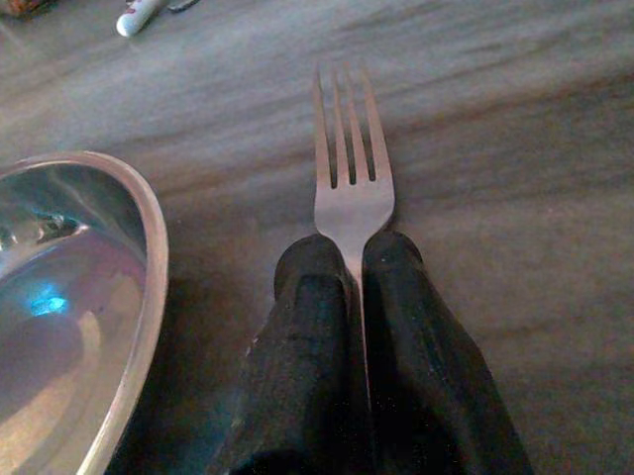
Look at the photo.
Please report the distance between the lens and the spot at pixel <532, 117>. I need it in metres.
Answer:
about 0.123 m
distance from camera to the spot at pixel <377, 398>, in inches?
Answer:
about 2.8 in
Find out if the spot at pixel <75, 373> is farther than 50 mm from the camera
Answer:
yes
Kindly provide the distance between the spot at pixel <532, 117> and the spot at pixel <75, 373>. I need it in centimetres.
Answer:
about 16.3 cm
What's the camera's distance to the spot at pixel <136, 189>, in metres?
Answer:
about 0.110 m
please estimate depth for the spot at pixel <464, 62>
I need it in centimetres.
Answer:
about 14.9 cm
